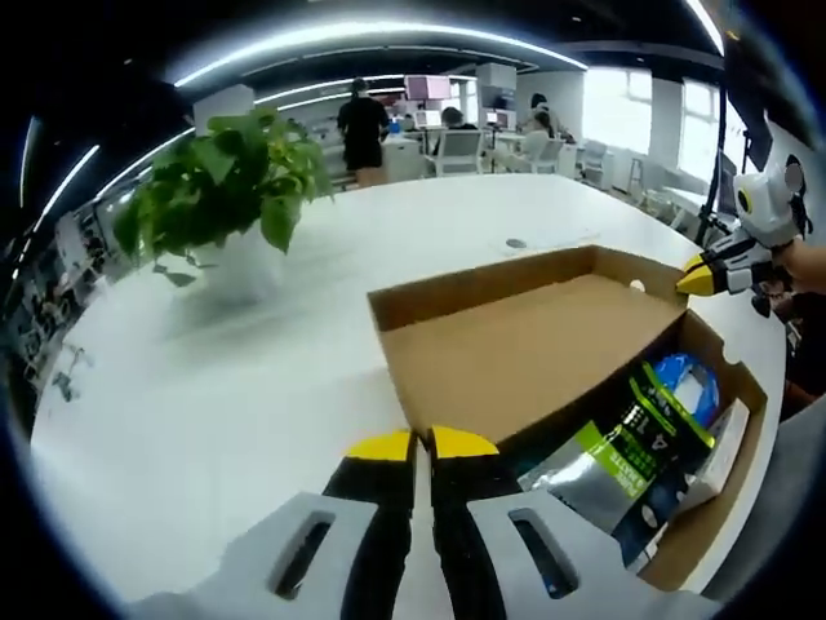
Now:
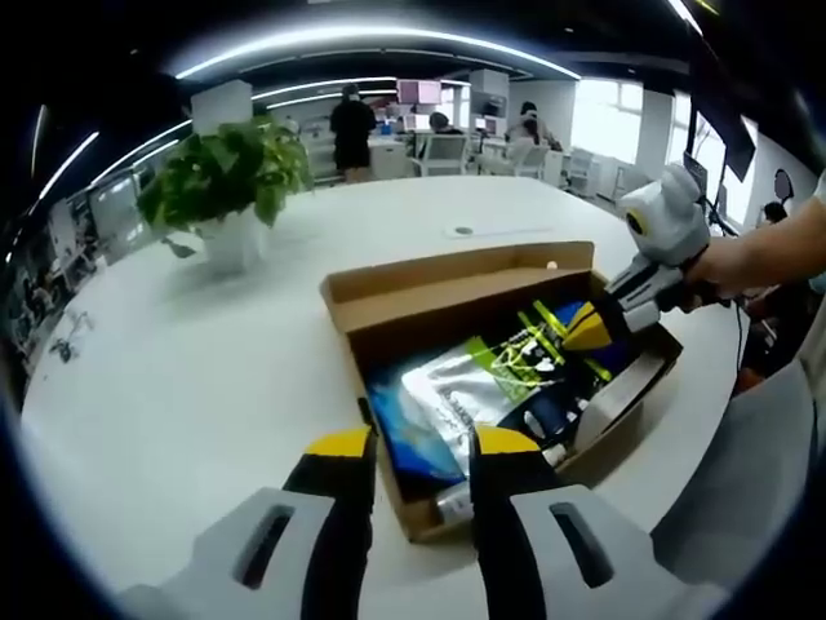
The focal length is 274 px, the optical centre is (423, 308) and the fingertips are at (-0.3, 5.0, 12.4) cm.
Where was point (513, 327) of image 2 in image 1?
[624, 402]
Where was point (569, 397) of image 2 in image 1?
[679, 475]
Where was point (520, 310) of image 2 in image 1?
[630, 377]
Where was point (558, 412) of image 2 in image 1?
[669, 495]
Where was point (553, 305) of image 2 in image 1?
[653, 358]
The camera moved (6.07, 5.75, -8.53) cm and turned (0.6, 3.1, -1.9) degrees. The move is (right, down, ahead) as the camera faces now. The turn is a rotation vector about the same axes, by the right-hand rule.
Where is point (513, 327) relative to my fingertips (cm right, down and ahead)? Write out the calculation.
Same point in image 1: (624, 402)
Lens distortion: too large to triangulate
Estimated depth ≈ 25.4 cm
Right of the camera ≈ 8.7 cm
Down from the camera ≈ 1.9 cm
From the fingertips = (right, down, depth) - fingertips = (8.7, 1.9, 25.4) - (-0.3, 5.0, 12.4) = (9.0, -3.1, 13.0) cm
Between the fingers? no
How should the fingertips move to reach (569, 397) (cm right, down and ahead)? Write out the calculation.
Same point in image 1: (679, 475)
Lens distortion: too large to triangulate
Estimated depth ≈ 19.8 cm
Right of the camera ≈ 12.4 cm
Down from the camera ≈ 7.5 cm
From the fingertips = (right, down, depth) - fingertips = (12.4, 7.5, 19.8) - (-0.3, 5.0, 12.4) = (12.7, 2.5, 7.4) cm
Between the fingers? no
